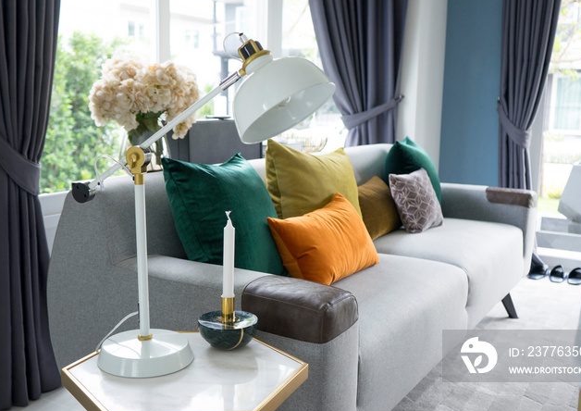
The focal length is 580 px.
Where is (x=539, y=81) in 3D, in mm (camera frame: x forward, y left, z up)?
(4067, -1768, 876)

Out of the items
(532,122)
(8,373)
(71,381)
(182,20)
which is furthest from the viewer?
(532,122)

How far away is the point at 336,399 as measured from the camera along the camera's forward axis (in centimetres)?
145

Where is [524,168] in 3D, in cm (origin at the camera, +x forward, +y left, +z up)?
(415, -169, 27)

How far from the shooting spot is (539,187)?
4381 millimetres

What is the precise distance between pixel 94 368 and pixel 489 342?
2185 mm

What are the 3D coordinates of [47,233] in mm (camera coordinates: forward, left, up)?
(2451, 1030, -120)

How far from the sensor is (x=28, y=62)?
215 cm

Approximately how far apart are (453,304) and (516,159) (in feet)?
7.53

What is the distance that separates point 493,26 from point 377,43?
0.91 m

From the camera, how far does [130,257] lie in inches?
73.4

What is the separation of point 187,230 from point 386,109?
2721 mm

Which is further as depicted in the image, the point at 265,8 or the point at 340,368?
the point at 265,8

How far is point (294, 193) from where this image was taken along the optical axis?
2307mm

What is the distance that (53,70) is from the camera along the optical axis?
225 centimetres

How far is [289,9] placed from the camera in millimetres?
3892

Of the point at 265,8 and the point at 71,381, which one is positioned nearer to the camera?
the point at 71,381

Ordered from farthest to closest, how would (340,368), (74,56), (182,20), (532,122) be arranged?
(532,122) → (182,20) → (74,56) → (340,368)

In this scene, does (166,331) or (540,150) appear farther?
(540,150)

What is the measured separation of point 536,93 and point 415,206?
1729 mm

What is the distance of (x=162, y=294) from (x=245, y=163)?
0.66m

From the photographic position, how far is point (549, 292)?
3.70 m

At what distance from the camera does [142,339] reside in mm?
1286
